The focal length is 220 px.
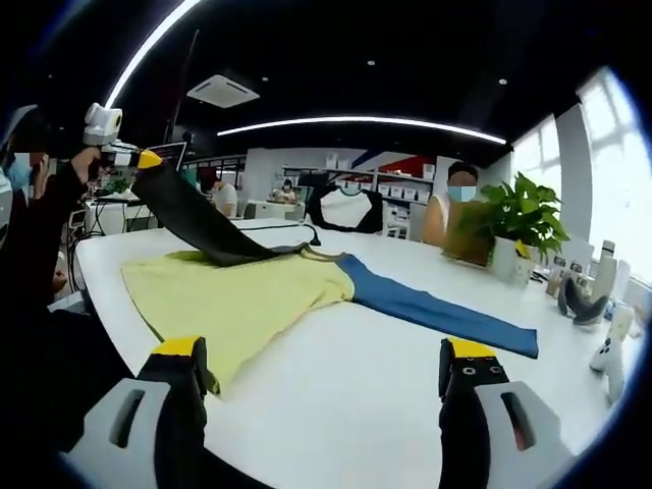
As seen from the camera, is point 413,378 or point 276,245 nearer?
point 413,378

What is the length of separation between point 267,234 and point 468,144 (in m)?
5.221

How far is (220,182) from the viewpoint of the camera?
2.251 metres

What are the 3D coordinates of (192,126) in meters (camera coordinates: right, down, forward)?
(-1.401, -1.248, 1.725)

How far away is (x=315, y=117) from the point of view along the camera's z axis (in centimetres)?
367.3

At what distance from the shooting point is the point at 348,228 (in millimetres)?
1188

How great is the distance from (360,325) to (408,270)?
321mm

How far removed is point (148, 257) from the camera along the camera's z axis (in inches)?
13.49

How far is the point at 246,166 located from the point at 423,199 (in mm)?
5170

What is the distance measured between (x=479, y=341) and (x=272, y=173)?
626.2cm

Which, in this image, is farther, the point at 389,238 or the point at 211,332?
the point at 389,238

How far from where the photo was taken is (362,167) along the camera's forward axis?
524.3cm

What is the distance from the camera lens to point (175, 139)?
1.549 m

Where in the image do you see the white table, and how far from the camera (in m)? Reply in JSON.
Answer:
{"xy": [336, 397], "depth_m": 0.132}

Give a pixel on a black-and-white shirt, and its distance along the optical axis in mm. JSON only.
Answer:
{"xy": [341, 212], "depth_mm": 1287}

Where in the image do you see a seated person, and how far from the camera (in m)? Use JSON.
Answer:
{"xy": [435, 222], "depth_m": 1.151}

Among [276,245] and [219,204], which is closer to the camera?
[276,245]

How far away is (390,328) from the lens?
24.2cm

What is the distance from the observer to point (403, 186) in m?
4.759

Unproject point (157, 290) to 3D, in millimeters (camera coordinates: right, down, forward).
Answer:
(-231, 65, 228)

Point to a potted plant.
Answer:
[514, 230]

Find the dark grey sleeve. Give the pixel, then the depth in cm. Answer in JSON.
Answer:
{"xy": [199, 230], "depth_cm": 34.4}
